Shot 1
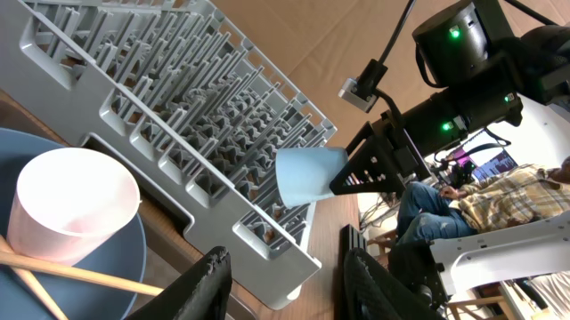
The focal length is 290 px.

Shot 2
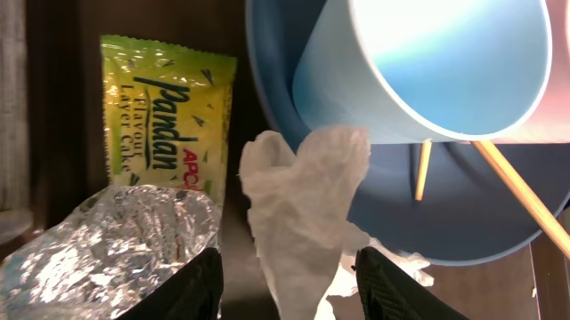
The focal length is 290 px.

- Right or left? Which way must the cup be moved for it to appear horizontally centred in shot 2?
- left
